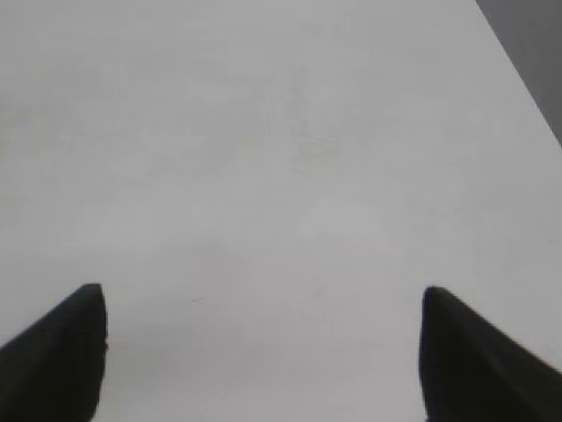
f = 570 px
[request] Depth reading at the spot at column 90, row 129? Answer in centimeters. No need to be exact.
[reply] About 46 centimetres.
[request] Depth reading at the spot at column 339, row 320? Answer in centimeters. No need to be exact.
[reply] About 37 centimetres.
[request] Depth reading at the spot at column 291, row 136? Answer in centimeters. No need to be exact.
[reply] About 47 centimetres.
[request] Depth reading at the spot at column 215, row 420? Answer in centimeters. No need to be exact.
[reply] About 33 centimetres.
